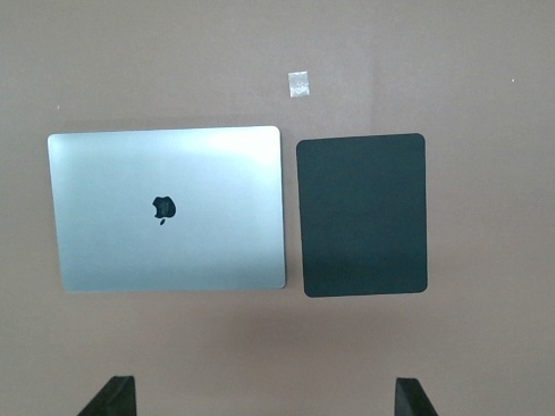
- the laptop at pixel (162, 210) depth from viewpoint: 57cm.
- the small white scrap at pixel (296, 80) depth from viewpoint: 55cm.
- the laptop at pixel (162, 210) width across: 21cm.
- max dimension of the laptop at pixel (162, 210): 30cm.
